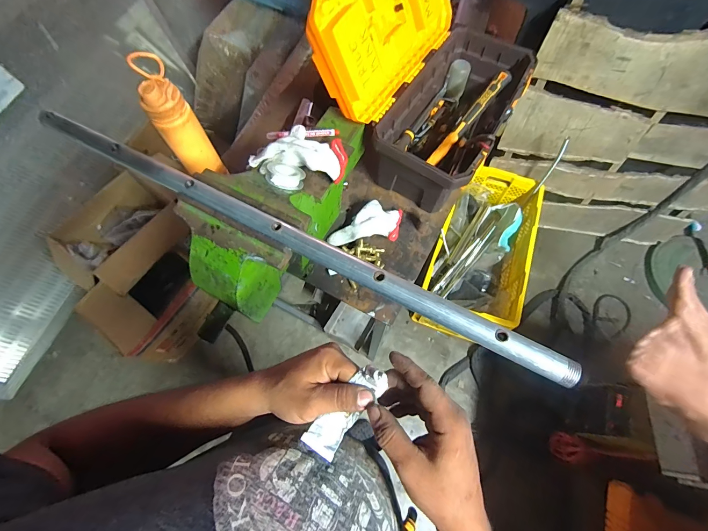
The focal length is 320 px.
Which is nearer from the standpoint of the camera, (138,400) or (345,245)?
(138,400)

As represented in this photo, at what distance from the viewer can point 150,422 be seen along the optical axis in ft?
1.091

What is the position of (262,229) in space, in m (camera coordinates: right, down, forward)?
(-0.130, -0.051, 0.456)

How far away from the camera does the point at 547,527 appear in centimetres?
112.6

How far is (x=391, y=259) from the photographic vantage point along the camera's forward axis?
0.697 metres

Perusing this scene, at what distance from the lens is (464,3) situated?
1153 millimetres

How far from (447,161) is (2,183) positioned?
1505mm

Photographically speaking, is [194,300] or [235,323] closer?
[194,300]

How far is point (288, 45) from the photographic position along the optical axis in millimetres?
1362

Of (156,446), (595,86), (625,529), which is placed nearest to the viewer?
(156,446)

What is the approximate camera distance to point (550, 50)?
3.307ft

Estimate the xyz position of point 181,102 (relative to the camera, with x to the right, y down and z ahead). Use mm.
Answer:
(-305, -288, 571)

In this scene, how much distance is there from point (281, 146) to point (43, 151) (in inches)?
50.20

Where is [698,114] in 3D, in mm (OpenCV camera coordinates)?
(1125, -494, 1051)

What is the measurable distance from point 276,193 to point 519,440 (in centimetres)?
140.0

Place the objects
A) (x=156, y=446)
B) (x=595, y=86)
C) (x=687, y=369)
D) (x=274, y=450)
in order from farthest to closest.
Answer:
(x=595, y=86) > (x=687, y=369) > (x=156, y=446) > (x=274, y=450)

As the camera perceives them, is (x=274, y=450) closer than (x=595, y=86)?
Yes

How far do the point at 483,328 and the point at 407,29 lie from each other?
25.53 inches

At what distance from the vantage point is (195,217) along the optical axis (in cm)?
48.4

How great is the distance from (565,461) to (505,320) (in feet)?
1.712

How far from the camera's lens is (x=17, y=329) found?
4.034 ft

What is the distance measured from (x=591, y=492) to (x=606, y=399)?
315 millimetres

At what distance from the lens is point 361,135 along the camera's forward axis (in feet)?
2.206
